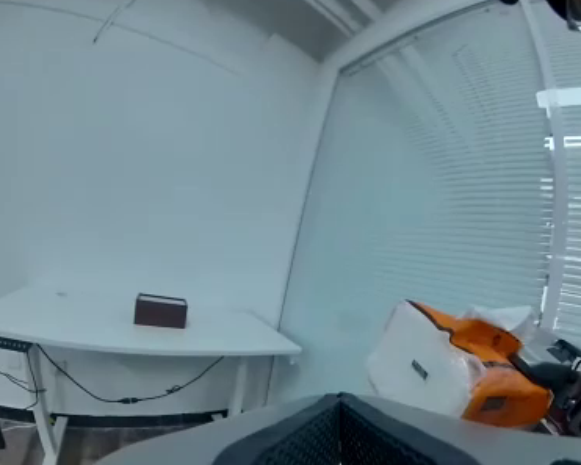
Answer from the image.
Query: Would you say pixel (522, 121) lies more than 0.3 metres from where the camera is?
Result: Yes
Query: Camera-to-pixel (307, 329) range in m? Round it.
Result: 1.07 metres
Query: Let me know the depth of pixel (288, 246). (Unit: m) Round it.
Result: 1.35 metres
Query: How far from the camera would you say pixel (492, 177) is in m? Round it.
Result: 0.58 metres
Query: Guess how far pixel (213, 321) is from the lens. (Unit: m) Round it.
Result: 1.13 metres
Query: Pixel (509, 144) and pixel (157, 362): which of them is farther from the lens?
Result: Pixel (157, 362)
